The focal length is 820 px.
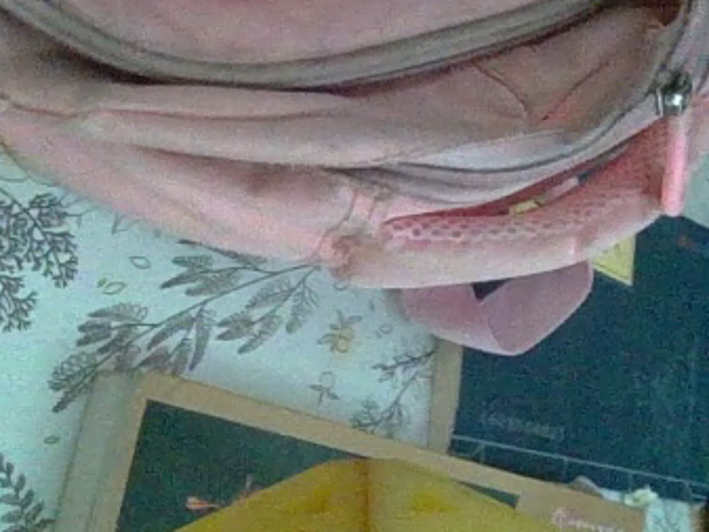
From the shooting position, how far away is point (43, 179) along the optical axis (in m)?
0.20

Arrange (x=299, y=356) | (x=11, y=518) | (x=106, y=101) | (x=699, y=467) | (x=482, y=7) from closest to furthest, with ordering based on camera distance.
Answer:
(x=106, y=101) < (x=11, y=518) < (x=482, y=7) < (x=299, y=356) < (x=699, y=467)

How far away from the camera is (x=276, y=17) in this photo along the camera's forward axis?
18.2cm

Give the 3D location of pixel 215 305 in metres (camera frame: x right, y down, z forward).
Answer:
(-0.039, 0.011, 0.230)

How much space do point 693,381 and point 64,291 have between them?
0.30 m

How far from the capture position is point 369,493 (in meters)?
0.08

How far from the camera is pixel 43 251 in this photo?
0.650 ft

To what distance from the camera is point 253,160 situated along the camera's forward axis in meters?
0.17

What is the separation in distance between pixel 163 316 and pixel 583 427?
7.22 inches

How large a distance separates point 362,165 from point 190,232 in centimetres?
4.3

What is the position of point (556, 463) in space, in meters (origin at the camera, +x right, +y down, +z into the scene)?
(0.076, 0.074, 0.312)

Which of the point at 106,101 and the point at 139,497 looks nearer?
the point at 106,101

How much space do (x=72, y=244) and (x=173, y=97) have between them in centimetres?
5.8

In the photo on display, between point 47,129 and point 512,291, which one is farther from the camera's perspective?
point 512,291

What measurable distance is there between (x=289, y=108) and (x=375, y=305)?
0.357 ft

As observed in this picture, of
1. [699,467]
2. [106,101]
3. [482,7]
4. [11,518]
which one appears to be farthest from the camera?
[699,467]

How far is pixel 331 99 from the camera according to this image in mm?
183

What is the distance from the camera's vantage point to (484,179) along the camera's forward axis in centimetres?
19.6

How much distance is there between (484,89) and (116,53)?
0.09 metres

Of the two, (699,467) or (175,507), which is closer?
(175,507)

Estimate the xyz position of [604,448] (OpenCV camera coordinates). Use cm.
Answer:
(10.1, 7.3, 33.5)

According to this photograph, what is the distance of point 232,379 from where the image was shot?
231mm

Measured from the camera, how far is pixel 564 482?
31.6 centimetres
